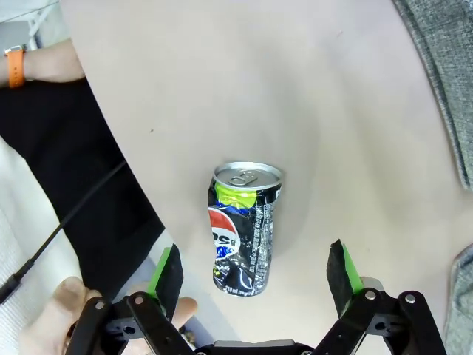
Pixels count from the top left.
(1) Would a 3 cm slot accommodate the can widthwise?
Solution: No.
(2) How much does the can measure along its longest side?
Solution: It's about 11 cm long.
